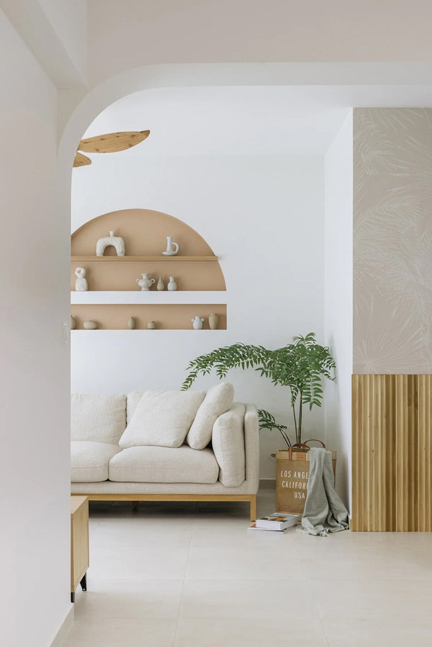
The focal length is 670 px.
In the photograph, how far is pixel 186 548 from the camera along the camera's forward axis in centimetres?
411

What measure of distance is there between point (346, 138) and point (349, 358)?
1.54 m

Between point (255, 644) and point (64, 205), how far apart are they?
2026 mm

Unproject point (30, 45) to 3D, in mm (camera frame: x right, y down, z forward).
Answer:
(-654, -980, 2373)

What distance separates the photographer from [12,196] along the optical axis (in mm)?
2207

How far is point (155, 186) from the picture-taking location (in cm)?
580

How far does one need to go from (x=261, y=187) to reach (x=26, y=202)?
12.0 feet

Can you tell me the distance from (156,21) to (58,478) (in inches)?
75.8

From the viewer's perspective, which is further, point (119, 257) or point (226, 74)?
point (119, 257)

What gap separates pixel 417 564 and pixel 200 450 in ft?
5.54

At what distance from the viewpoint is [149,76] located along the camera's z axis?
2887 millimetres

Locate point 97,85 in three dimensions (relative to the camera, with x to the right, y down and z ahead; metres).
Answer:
(-0.48, -0.98, 2.76)

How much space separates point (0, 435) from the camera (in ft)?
6.84

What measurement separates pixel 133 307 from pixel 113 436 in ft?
3.91

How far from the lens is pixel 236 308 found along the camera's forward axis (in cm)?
579

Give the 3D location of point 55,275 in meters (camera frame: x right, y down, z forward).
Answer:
(-0.66, -0.20, 2.77)

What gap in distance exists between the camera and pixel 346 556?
394 cm

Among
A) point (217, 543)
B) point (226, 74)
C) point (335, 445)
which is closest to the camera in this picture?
point (226, 74)

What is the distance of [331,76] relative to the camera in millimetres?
2881

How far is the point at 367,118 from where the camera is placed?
14.7ft

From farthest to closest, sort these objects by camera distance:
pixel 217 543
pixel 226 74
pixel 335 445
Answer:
pixel 335 445
pixel 217 543
pixel 226 74

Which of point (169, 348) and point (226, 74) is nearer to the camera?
point (226, 74)

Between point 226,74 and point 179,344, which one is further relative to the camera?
point 179,344
